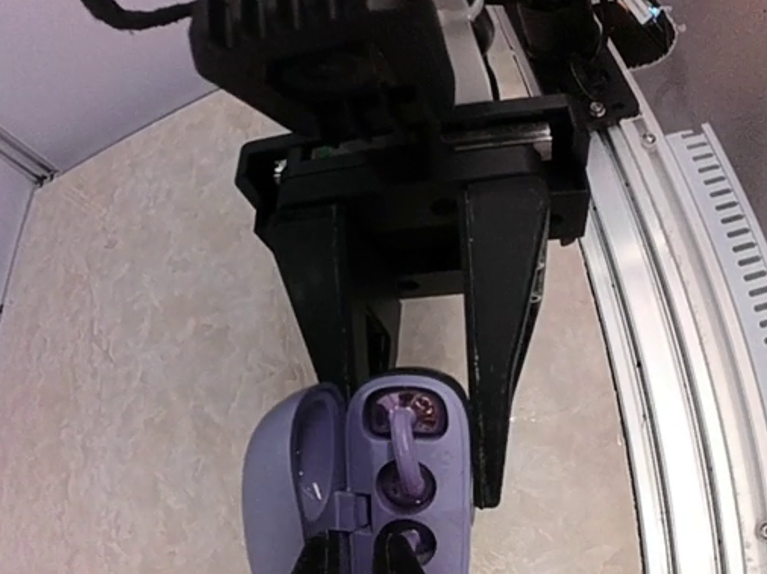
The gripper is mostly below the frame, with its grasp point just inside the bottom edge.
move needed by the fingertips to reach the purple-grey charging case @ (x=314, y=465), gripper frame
0.8 centimetres to the left, 0.7 centimetres up, 1.9 centimetres forward.
